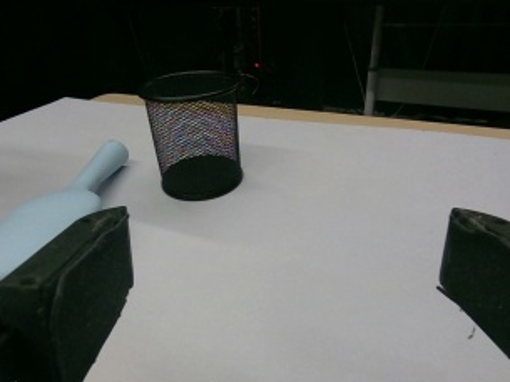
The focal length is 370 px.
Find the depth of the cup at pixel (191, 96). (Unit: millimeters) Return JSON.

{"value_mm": 289}

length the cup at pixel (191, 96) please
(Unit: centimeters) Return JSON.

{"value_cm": 12.3}

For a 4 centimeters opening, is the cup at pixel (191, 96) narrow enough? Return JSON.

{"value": false}

